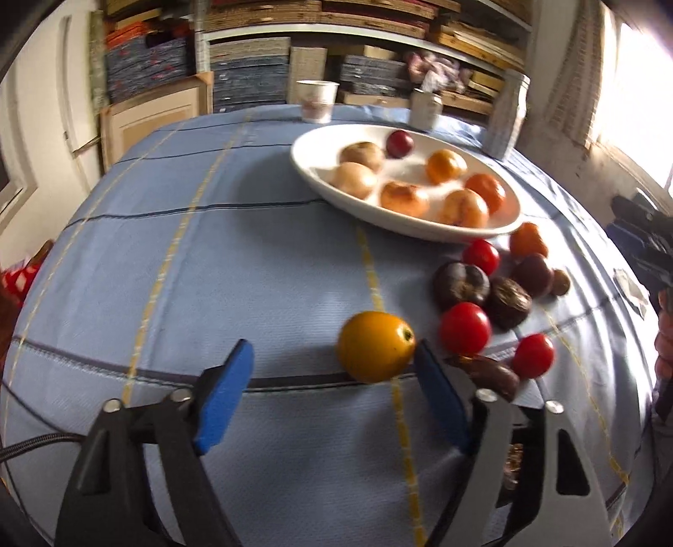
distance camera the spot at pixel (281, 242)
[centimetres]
19.7 centimetres
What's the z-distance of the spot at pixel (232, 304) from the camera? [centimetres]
15.7 centimetres
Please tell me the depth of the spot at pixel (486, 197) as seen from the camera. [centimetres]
21.1 centimetres
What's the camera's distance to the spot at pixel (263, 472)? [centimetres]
9.4 centimetres
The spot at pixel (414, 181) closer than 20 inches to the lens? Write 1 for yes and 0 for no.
1
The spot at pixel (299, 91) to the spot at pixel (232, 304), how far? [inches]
17.2 inches
